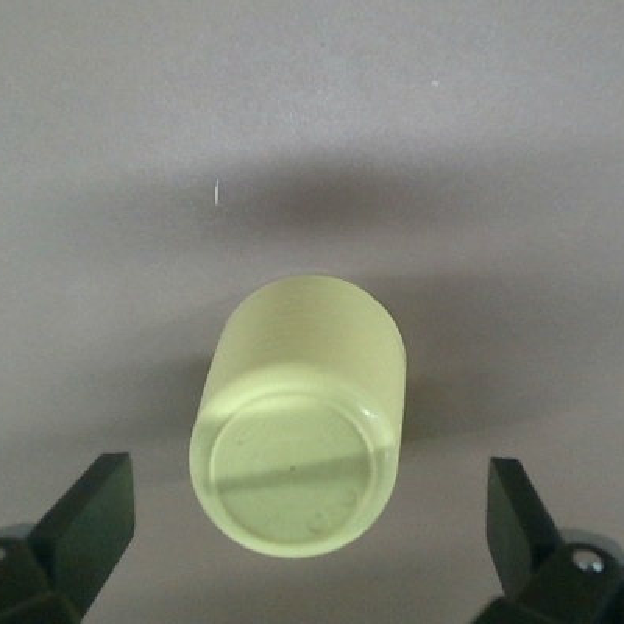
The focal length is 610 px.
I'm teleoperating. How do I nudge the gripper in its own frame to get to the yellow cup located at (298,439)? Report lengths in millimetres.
4 to the left, then 13 up, then 8 back
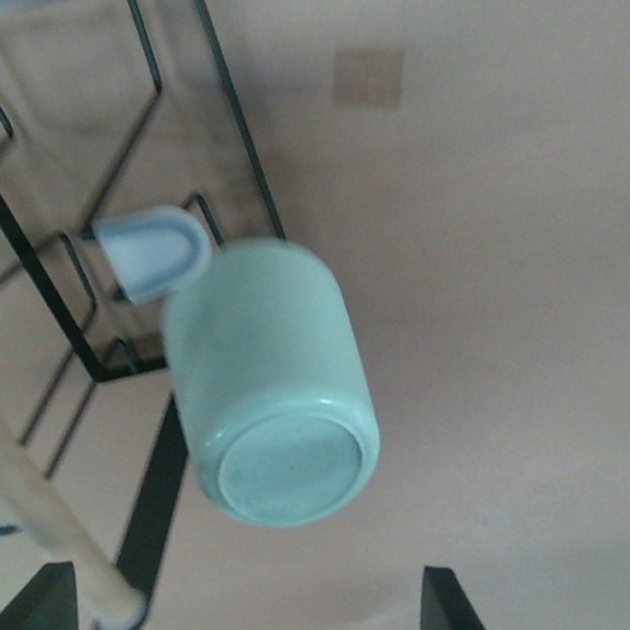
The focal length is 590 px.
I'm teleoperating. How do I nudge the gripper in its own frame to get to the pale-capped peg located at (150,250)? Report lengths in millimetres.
24 to the left, then 90 up, then 10 back
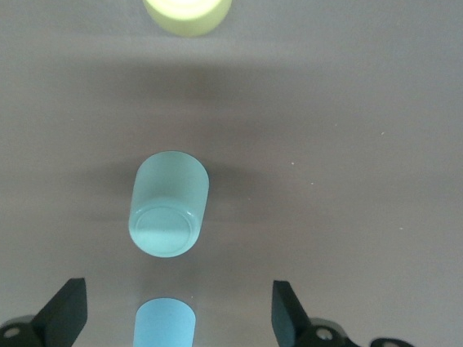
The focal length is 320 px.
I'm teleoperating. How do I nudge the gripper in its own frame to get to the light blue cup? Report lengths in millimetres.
33 to the left, then 139 down, then 167 forward
